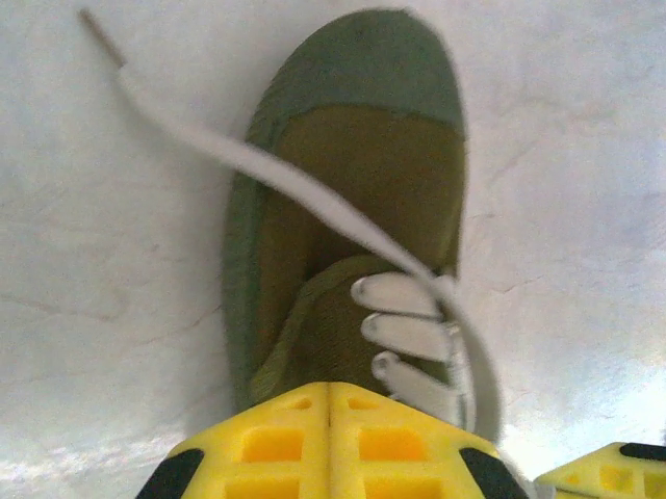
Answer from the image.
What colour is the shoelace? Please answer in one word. White
For the surface at (513, 317) and the surface at (47, 414), whose distance to the camera is larger? The surface at (513, 317)
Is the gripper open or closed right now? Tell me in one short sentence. The gripper looks closed, with its two yellow fingers meeting in the middle.
Estimate the camera's range to the surface at (80, 400). Answer in inches. 4.9 inches
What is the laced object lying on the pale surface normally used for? It is worn on the foot to protect it when walking.
